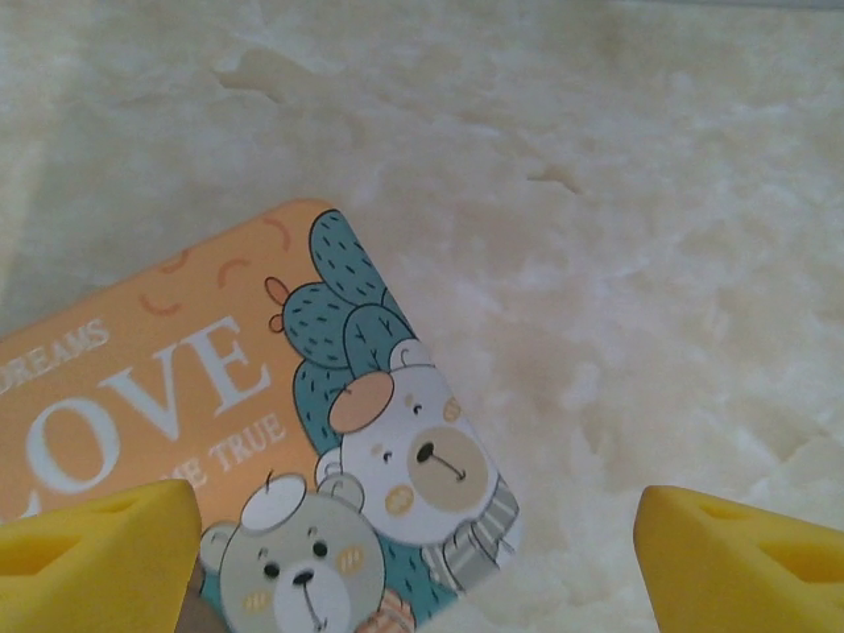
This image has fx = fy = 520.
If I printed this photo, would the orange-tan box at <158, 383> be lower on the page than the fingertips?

no

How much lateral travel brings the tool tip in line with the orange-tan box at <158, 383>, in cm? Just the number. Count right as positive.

-7.4

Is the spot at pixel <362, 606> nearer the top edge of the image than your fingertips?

no

